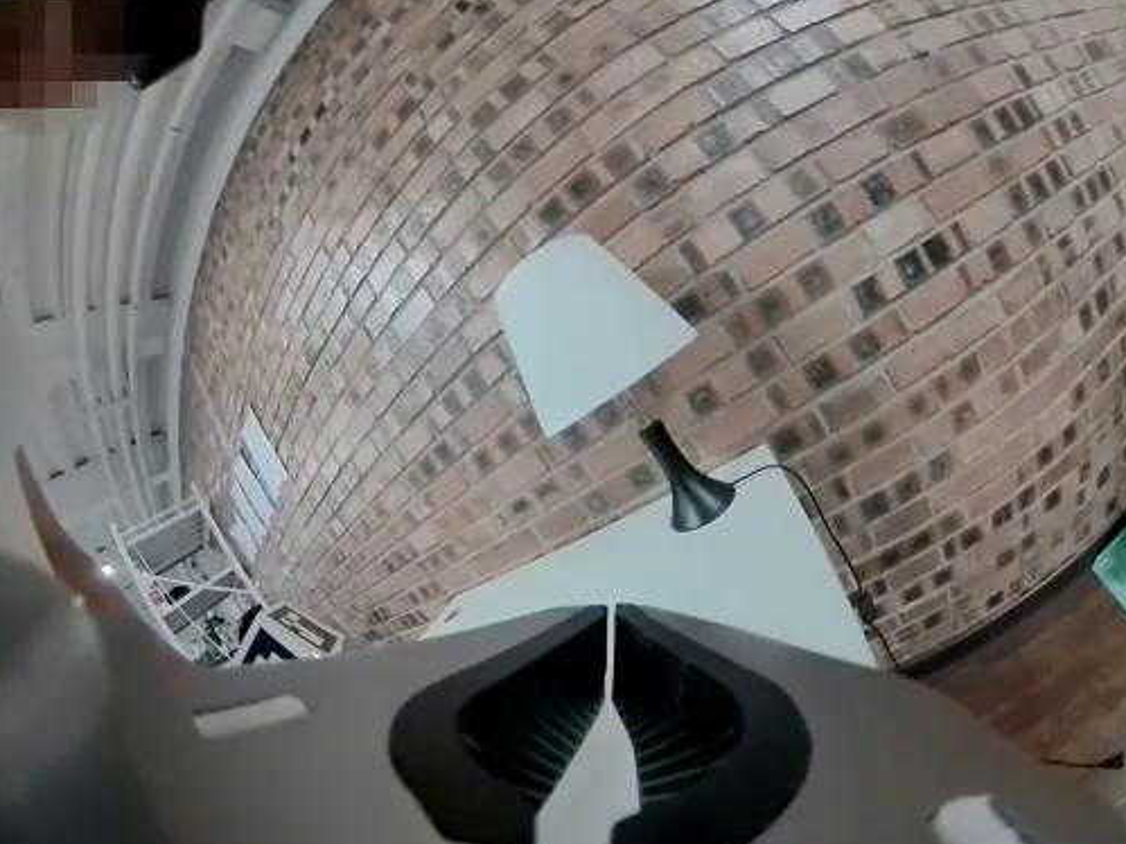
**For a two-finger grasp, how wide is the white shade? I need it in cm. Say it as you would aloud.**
sixteen centimetres

